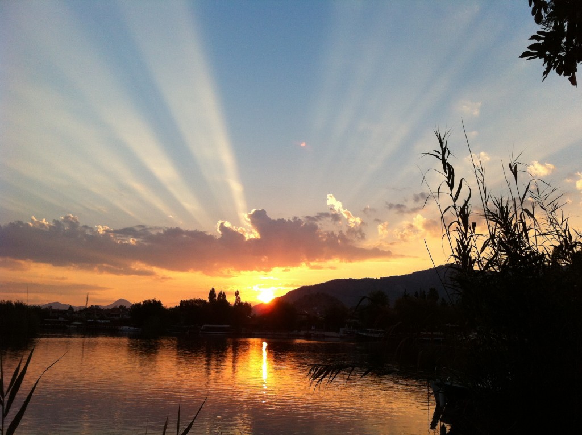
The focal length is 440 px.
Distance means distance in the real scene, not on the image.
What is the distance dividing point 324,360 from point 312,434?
136 feet

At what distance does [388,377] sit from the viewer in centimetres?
5356

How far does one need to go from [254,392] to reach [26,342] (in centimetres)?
5918

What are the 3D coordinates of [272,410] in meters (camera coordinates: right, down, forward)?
(-1.35, 14.06, 32.47)

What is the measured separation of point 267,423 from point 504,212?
25585 mm

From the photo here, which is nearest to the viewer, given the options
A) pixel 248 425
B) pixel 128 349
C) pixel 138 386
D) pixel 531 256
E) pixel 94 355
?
pixel 531 256

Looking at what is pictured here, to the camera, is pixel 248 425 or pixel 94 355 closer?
pixel 248 425

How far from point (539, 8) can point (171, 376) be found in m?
49.3

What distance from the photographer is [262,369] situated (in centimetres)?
5750

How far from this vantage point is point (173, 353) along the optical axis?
75500 millimetres

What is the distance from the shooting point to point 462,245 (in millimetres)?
6688

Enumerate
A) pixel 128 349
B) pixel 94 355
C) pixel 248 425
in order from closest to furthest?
pixel 248 425, pixel 94 355, pixel 128 349

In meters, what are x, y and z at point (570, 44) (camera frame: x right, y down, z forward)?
(4.13, -2.56, 6.56)

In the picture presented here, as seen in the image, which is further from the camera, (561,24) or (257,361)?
(257,361)

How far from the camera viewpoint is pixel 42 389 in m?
37.5

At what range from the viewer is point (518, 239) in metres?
6.77

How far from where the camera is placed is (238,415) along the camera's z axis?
30.4 m

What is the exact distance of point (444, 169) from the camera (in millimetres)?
6828

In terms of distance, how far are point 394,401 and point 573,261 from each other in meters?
33.2

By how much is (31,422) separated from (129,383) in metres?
15.8

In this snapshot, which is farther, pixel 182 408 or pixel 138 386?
pixel 138 386

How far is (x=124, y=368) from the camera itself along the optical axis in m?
52.9

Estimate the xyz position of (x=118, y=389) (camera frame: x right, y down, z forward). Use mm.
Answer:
(-15108, 15034, 38969)
